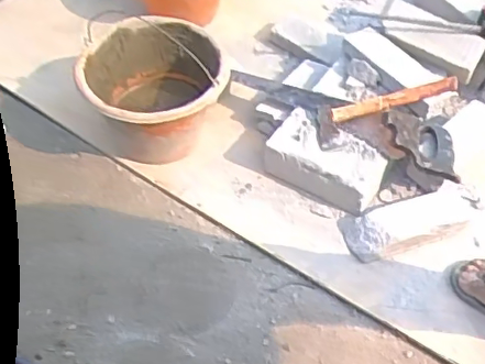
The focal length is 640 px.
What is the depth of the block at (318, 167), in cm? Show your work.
Opposite edges: (272, 133), (379, 190)
True size across the view ≈ 21.8 cm
Size in pixels = sqrt((379 - 272)^2 + (190 - 133)^2) = 121 px
Depth = focal length * true size / size in pixels = 640 * 21.8 / 121 = 115.3 cm
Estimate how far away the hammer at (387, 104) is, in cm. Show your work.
Opposite edges: (318, 134), (455, 77)
True size across the view ≈ 26.6 cm
Size in pixels = sqrt((455 - 318)^2 + (134 - 77)^2) = 148 px
Depth = focal length * true size / size in pixels = 640 * 26.6 / 148 = 115.0 cm
